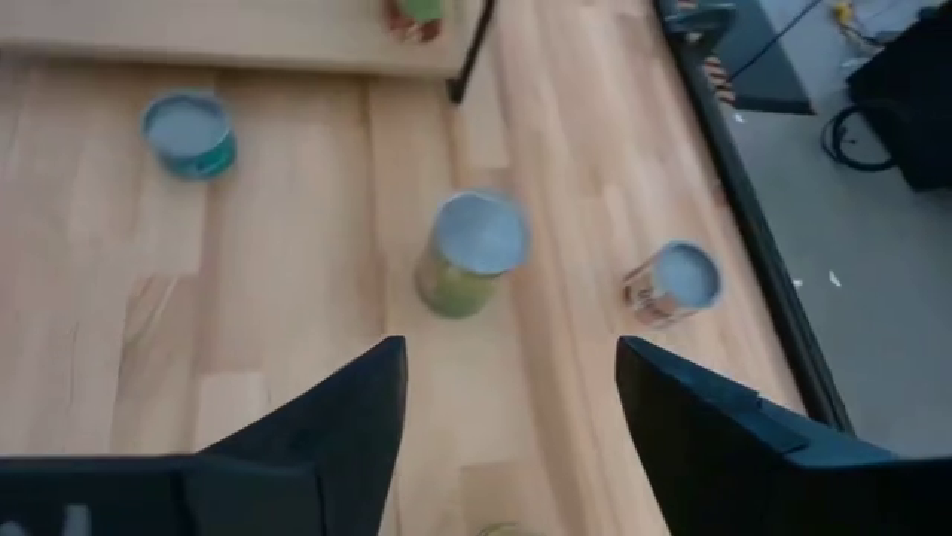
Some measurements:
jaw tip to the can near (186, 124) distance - 39.3 centimetres
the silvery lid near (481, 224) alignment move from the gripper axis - left: 0.4 centimetres, down: 3.1 centimetres
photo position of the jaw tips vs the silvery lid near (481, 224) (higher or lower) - lower
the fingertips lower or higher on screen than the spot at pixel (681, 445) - higher
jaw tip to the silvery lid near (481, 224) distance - 23.3 centimetres
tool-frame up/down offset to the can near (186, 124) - up: 3.1 centimetres
